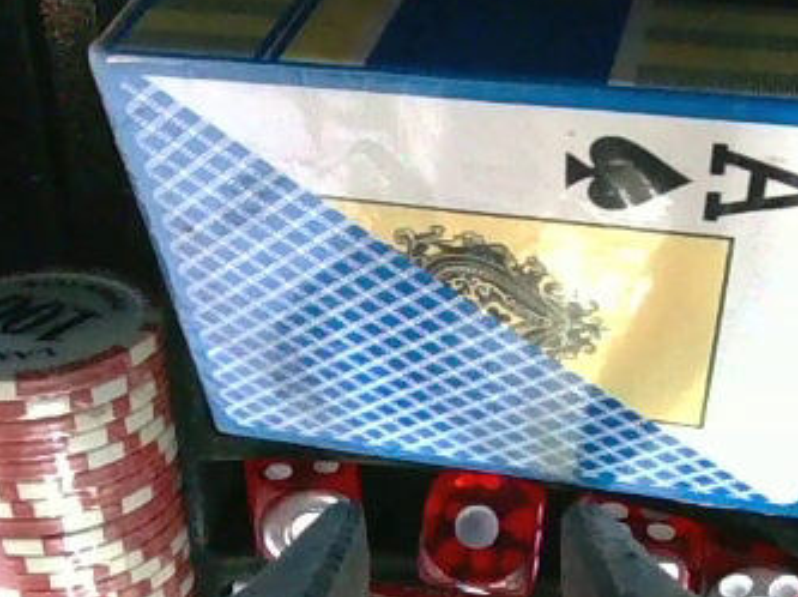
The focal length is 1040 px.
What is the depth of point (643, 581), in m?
0.111
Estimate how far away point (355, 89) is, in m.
0.109
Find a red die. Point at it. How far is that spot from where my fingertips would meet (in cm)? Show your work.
Where the fingertips would meet: pixel (460, 528), depth: about 14.9 cm
Red die: pixel (291, 485), depth: about 16.5 cm
Forward = object depth - fingertip depth = 16.5 - 14.9 = 1.6 cm
Right of the fingertips: about -2.7 cm
Down from the fingertips: about -0.5 cm
Straight-line distance = sqrt(forward^2 + right^2 + down^2) = sqrt(1.6^2 + (-2.7)^2 + (-0.5)^2) = 3.2 cm
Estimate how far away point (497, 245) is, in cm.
11.9
